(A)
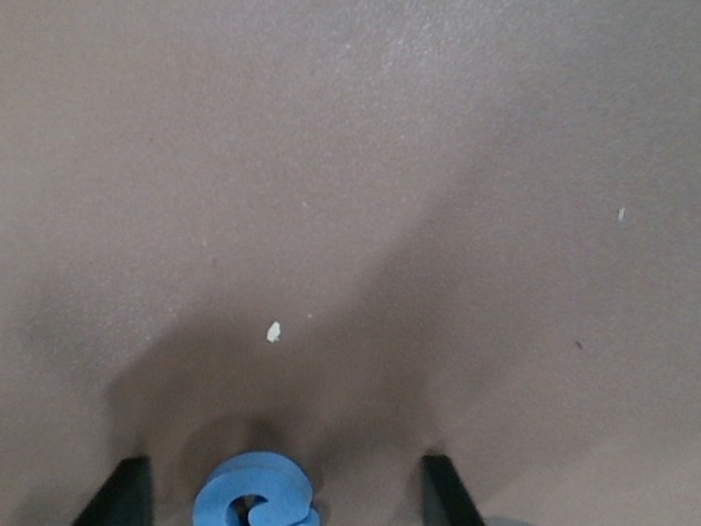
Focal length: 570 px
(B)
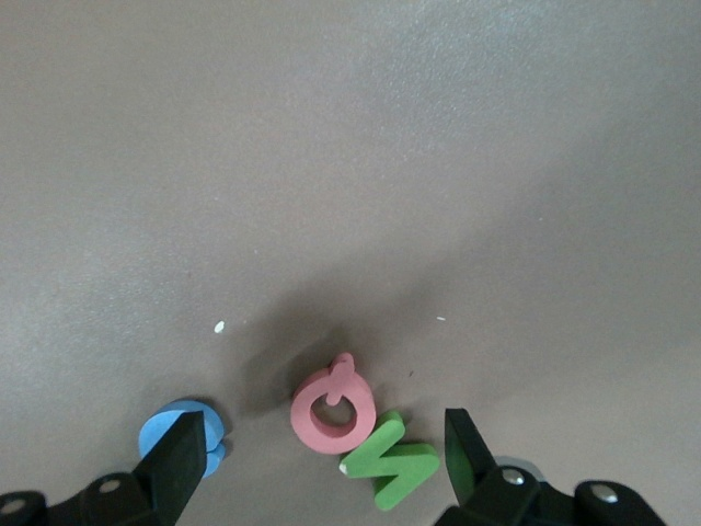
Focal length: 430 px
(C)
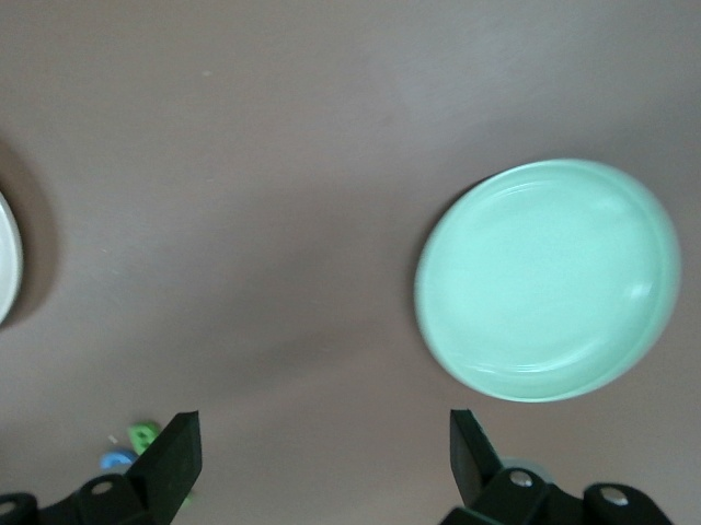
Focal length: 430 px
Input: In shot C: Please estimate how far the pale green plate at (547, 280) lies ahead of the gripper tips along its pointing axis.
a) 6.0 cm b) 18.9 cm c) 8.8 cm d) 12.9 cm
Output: b) 18.9 cm
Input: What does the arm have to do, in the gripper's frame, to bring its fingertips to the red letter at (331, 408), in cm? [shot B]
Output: 0.2 cm right, 0.0 cm up and 0.8 cm forward
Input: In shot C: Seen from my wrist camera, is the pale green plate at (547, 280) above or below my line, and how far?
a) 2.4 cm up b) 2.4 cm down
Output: a) 2.4 cm up
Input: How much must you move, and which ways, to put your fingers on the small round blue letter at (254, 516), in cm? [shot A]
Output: 0.7 cm left, 0.2 cm down and 1.9 cm back
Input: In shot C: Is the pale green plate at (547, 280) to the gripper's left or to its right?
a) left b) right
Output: b) right
